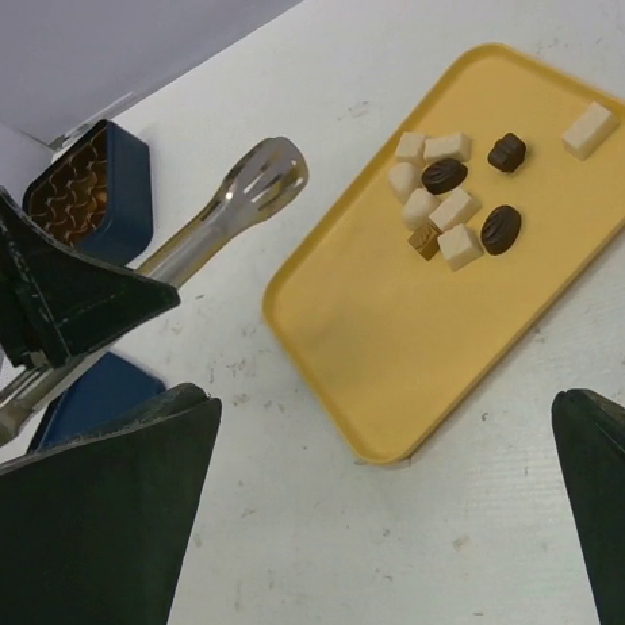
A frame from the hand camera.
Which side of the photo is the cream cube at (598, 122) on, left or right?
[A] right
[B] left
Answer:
A
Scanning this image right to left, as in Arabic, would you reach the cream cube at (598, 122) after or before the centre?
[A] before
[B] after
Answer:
A
